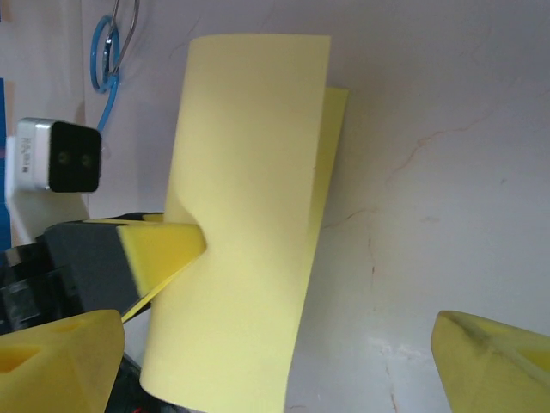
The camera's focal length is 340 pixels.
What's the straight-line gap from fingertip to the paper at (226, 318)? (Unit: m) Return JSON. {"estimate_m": 0.085}
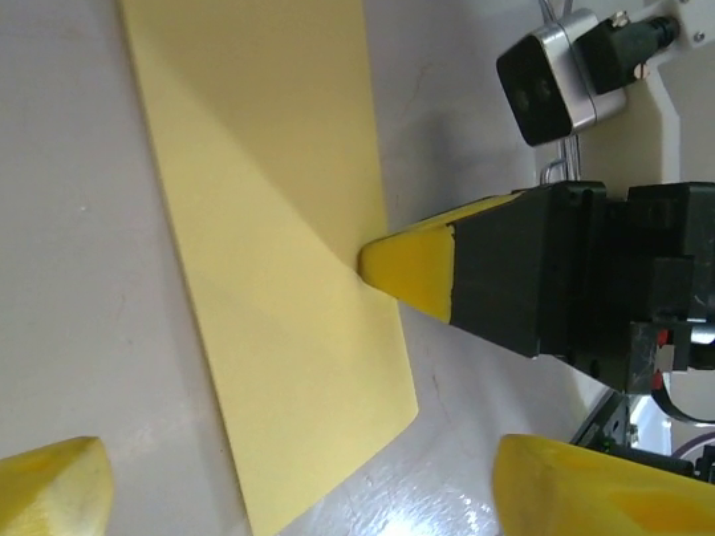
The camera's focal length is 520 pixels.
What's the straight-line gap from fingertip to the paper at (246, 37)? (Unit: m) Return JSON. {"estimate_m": 0.131}
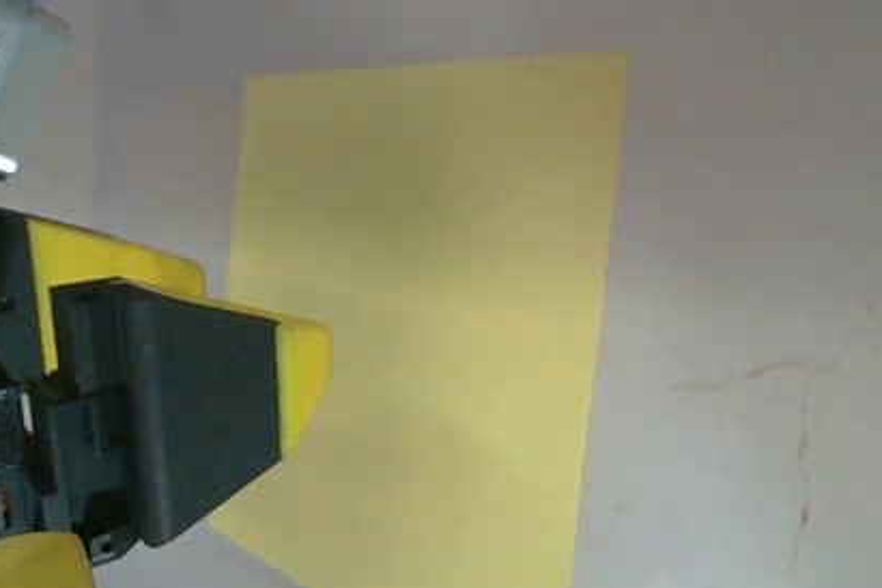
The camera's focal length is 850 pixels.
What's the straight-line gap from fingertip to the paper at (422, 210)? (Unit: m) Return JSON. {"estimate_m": 0.199}
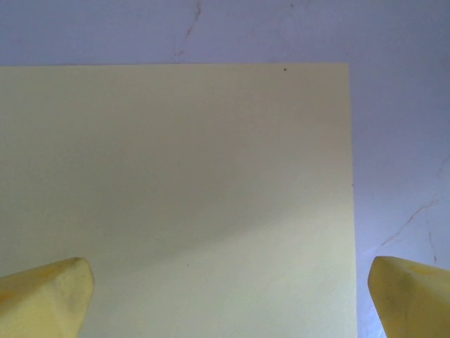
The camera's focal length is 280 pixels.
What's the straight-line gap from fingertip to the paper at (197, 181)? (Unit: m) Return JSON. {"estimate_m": 0.040}
